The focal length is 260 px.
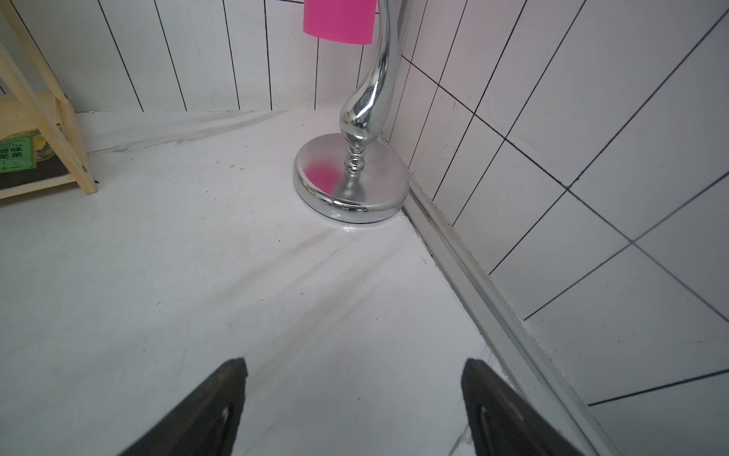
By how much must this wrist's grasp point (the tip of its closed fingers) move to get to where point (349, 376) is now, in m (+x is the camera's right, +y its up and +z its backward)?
(-0.005, -0.051, -0.092)

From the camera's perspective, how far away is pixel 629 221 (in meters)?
0.210

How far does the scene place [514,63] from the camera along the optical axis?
0.902 feet

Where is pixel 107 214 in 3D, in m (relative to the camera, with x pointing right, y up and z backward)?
(-0.240, 0.012, -0.247)

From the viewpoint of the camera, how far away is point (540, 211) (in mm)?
271

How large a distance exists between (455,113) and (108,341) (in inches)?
16.48

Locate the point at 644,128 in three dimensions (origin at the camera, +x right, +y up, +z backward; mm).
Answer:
(224, 72, -196)

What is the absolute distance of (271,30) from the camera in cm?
37.2

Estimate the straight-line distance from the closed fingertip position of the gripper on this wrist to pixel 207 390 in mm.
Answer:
49

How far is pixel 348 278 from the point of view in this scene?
0.801 ft

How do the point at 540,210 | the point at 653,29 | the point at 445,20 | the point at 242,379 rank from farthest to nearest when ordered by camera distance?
the point at 445,20 > the point at 540,210 > the point at 653,29 > the point at 242,379

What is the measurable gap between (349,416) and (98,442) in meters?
0.145

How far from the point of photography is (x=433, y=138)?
1.283 ft

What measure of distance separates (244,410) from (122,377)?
3.28 inches

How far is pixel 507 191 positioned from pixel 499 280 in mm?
100

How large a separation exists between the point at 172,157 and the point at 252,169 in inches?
3.81

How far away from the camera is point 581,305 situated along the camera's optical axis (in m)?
0.245

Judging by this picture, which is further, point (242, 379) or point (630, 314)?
point (630, 314)

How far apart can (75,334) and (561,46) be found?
0.453 m

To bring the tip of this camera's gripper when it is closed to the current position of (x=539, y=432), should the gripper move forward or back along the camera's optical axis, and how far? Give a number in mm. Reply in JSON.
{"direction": "back", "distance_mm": 35}

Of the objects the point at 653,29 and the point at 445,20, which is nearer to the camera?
the point at 653,29

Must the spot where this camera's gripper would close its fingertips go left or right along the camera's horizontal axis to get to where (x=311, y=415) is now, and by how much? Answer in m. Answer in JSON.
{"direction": "left", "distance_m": 0.029}

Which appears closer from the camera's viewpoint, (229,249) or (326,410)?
(326,410)

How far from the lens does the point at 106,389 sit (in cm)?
16.1

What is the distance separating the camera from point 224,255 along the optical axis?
0.238 meters

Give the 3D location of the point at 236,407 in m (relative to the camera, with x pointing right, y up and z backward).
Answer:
(-0.041, -0.057, -0.087)

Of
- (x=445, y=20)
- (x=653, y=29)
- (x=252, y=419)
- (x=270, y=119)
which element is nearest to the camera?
(x=252, y=419)
